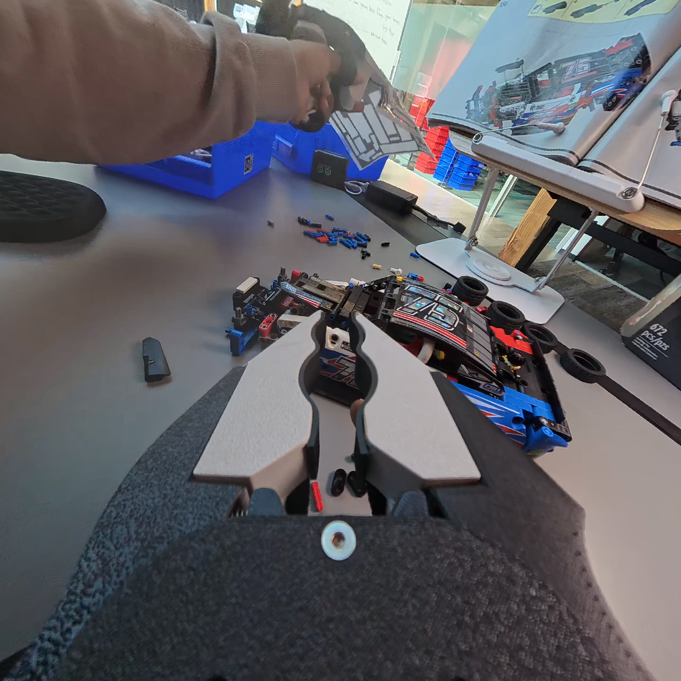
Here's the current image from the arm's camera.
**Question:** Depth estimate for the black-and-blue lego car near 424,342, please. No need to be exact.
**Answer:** approx. 20 cm

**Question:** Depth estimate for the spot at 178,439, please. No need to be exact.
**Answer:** approx. 7 cm

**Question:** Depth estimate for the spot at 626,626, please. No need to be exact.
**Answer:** approx. 16 cm

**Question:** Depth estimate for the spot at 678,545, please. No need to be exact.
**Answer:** approx. 20 cm

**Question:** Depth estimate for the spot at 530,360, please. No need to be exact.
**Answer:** approx. 24 cm

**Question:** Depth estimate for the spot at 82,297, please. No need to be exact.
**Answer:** approx. 24 cm

